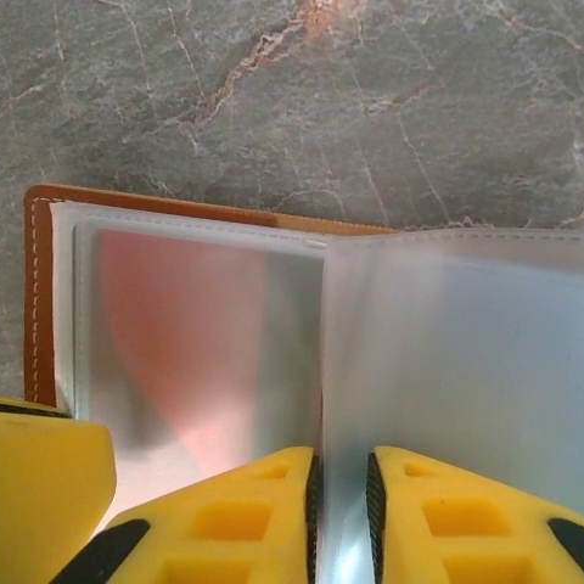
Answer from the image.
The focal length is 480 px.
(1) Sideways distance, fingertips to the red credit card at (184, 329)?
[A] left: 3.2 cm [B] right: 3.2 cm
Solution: A
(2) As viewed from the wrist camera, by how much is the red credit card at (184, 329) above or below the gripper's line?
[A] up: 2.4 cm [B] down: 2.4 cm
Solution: A
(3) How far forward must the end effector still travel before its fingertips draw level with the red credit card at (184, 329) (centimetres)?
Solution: 1.2 cm
